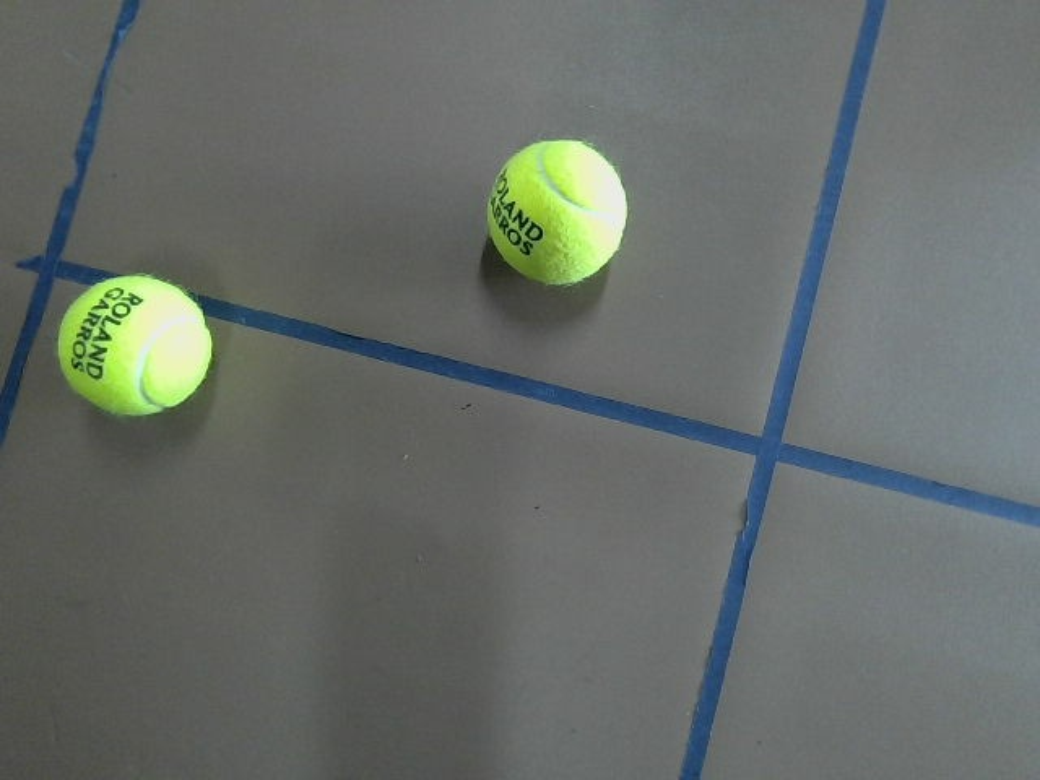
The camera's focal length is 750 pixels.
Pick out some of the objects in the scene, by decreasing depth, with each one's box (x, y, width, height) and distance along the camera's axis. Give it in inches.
- yellow tennis ball: [58, 275, 153, 141], 13.6 in
- yellow tennis ball: [488, 140, 139, 144], 13.4 in

